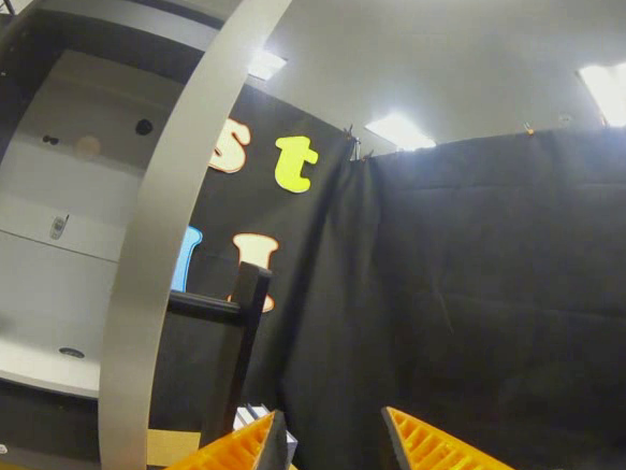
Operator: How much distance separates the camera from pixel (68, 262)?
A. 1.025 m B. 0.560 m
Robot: B. 0.560 m
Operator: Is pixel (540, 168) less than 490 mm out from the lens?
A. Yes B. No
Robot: B. No
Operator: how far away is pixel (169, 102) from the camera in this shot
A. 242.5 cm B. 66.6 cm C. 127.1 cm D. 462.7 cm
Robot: B. 66.6 cm
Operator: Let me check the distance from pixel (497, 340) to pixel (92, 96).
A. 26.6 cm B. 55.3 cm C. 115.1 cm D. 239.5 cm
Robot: C. 115.1 cm
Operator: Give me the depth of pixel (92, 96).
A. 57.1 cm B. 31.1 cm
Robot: A. 57.1 cm
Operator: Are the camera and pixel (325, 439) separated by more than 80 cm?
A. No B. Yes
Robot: B. Yes
